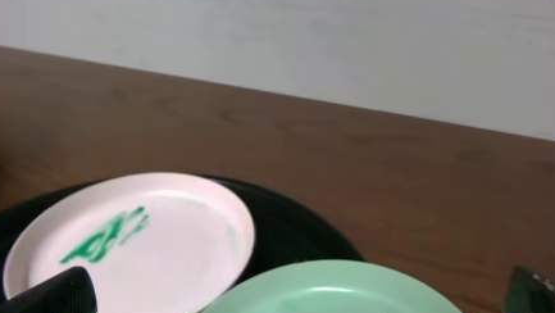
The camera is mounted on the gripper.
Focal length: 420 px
(1) How far do you reckon the surface at (x=553, y=239) is from the surface at (x=68, y=87)? Tell me briefly.
Solution: Straight line: 75.3 centimetres.
(2) How far is the surface at (x=342, y=217) from the surface at (x=287, y=282)? Tell me briefly.
Solution: Close to 12.9 centimetres.
(3) how far is it the surface at (x=127, y=28) to the surface at (x=246, y=287)
Tell me briefly.
Solution: Around 58.7 centimetres, point to point.
(4) Need depth of the surface at (x=127, y=28) from the camera. Tell me briefly.
Solution: About 72.6 centimetres.
(5) What distance is the surface at (x=553, y=239) from the camera at? Tell me briefly.
Solution: Depth: 37.1 centimetres.
(6) From this vantage point, how far off is the surface at (x=528, y=116)? Tell me briefly.
Solution: 51.1 centimetres from the camera.
